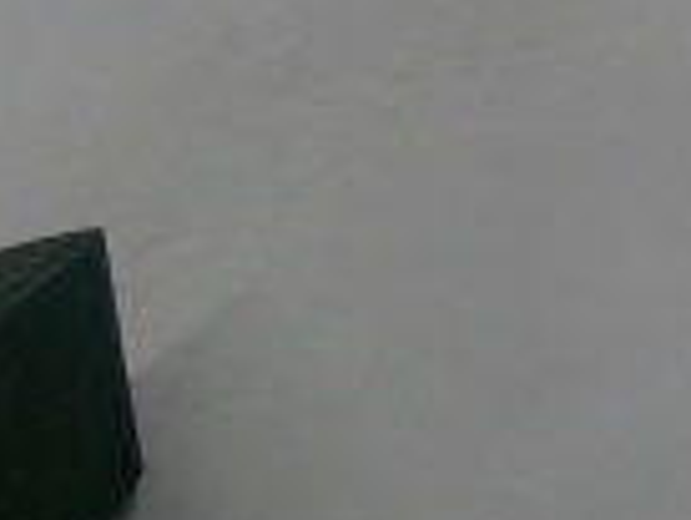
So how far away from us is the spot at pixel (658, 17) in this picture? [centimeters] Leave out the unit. 11.7
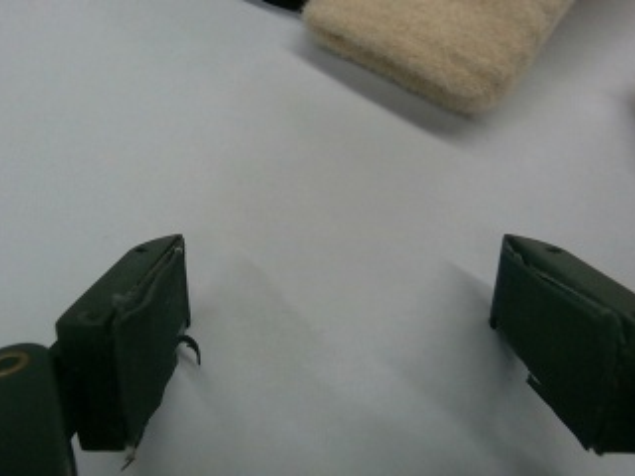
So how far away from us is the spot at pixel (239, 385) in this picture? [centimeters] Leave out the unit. 9.4
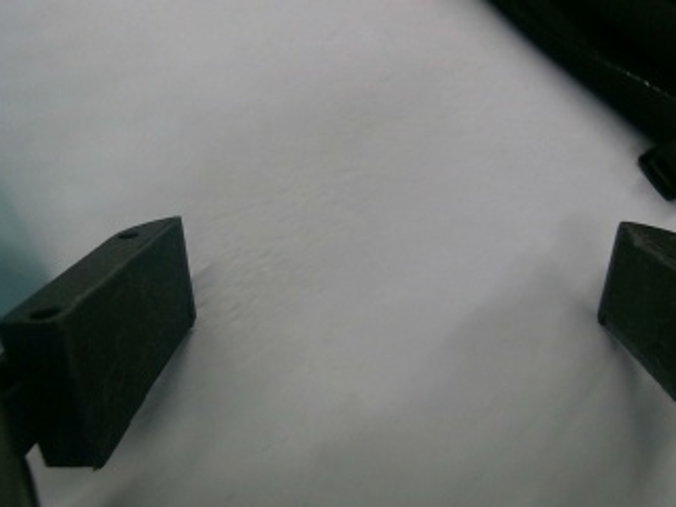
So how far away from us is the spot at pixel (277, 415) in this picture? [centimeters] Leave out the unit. 9.1
